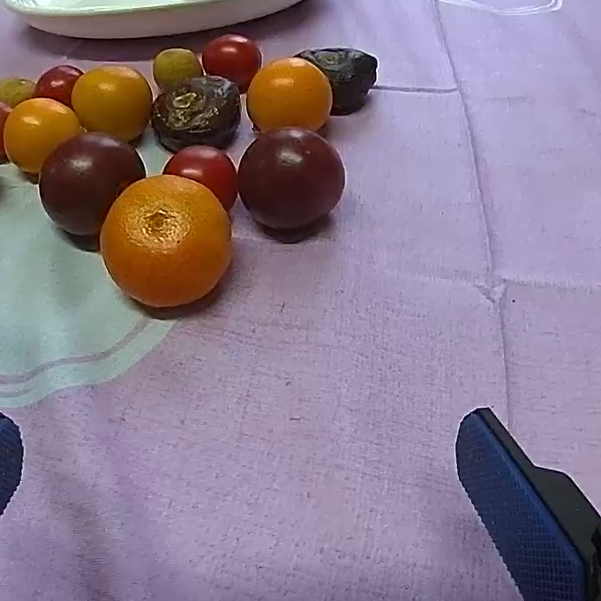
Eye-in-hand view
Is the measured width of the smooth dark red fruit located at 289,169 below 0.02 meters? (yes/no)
No
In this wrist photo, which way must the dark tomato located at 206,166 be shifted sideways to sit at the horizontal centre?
Right
